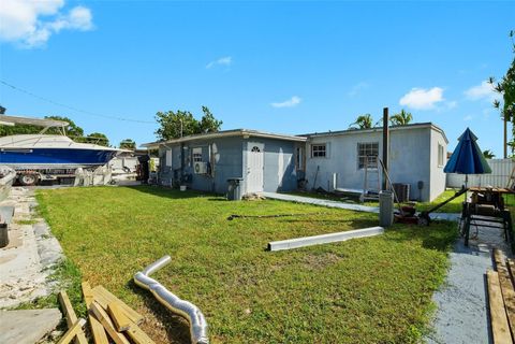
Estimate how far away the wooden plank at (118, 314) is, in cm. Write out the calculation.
Edges: (111, 301), (126, 330)
Physical size ≈ 29.4 cm
Size in pixels = √((126 − 111)² + (330 − 301)²) = 33 px
Focal length ≈ 270 px
Distance = focal length × physical size / size in pixels = 270 × 29.4 / 33 = 240.5 cm
